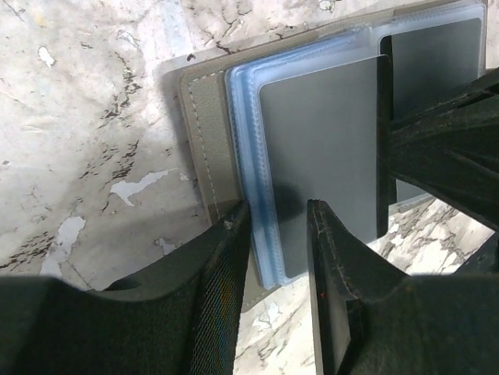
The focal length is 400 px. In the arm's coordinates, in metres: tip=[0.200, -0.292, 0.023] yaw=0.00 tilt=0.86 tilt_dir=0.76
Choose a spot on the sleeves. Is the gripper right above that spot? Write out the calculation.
Sleeves: pixel (319, 154)
Where the gripper would land: (270, 204)
Offset right in the image ≈ 0.021 m
Offset up in the image ≈ 0.017 m
Image right, in the arm's axes = (cos(yaw), sin(yaw)) = (cos(0.00), sin(0.00)) = (1.000, 0.000)
Image up, in the arm's axes = (-sin(yaw), cos(yaw)) = (0.000, 1.000)
Move = offset right · image right + offset up · image up = 0.021 · (1.000, 0.000) + 0.017 · (0.000, 1.000) = (0.021, 0.017) m
New position = tip + move = (0.200, -0.292) + (0.021, 0.017) = (0.221, -0.275) m
Length of the move = √(0.021² + 0.017²) = 0.027 m
Lined up (within 0.02 m)? 0.027 ≥ 0.02, so no
